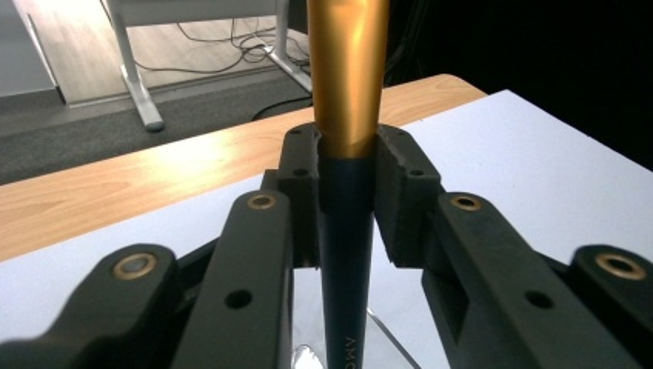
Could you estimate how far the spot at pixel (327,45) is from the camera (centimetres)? About 9.0 centimetres from the camera.
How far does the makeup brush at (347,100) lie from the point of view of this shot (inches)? The depth is 3.8 inches.
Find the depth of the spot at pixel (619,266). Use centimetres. Approximately 6.7 centimetres.
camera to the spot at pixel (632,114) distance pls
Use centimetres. 77.5 centimetres from the camera.
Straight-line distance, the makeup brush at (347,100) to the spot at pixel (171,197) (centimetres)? Approximately 24.2 centimetres.
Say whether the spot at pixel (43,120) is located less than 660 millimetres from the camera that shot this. no
